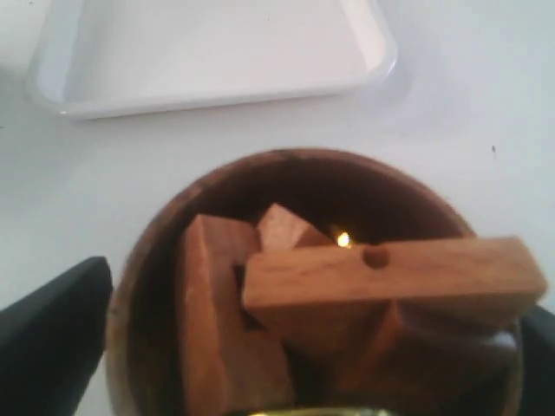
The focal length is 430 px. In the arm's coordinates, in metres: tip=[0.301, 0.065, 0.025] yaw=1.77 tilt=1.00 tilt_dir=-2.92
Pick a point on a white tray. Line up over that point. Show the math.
White tray: at (110, 58)
Going straight down, the gripper lands at: (282, 337)
Offset right in the image ≈ -0.090 m
Offset up in the image ≈ 0.146 m
Image right, in the arm's axes = (cos(yaw), sin(yaw)) = (cos(1.77), sin(1.77)) = (-0.198, 0.980)
Image up, in the arm's axes = (-sin(yaw), cos(yaw)) = (-0.980, -0.198)
Move = offset right × image right + offset up × image up = -0.090 × (-0.198, 0.980) + 0.146 × (-0.980, -0.198) = (-0.125, -0.117) m
New position = tip + move = (0.301, 0.065) + (-0.125, -0.117) = (0.176, -0.052) m
Distance to move = √((-0.125)² + (-0.117)²) = 0.171 m
Lined up already (within 0.02 m)? 0.171 ≥ 0.02, so no
